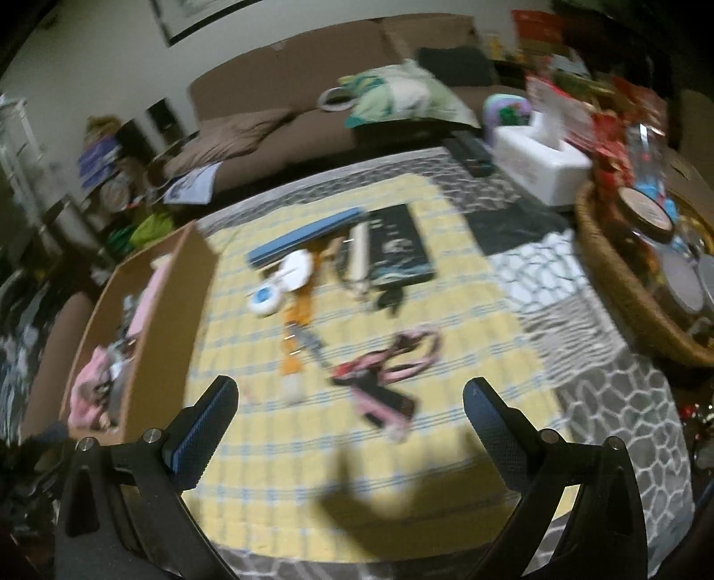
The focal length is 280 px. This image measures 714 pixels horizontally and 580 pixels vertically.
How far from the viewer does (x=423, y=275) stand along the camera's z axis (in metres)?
0.301

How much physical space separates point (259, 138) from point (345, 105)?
379mm

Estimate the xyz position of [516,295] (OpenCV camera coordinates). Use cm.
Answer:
(18.2, -0.1, 26.0)

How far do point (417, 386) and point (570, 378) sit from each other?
15.1 centimetres

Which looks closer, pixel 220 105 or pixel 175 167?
pixel 175 167

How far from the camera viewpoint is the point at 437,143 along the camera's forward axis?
877 millimetres

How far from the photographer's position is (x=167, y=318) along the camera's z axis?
282mm

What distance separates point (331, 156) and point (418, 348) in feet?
2.904

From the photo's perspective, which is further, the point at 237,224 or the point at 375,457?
the point at 237,224

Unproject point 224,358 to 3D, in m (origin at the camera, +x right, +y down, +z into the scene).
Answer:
(-0.153, 0.076, 0.306)

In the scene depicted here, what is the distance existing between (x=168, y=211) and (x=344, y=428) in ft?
4.451

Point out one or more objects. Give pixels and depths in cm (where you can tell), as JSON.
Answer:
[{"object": "wicker basket", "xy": [625, 285]}, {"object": "pink-black strap", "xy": [383, 378]}, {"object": "cardboard box", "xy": [170, 313], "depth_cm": 29.1}]

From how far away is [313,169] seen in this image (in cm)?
96.2

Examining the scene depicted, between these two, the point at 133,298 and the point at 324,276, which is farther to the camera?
the point at 133,298

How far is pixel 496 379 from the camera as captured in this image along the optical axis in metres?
0.211

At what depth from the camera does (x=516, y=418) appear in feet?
0.230

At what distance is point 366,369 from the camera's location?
0.235m

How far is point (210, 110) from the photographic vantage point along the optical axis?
116.4 centimetres
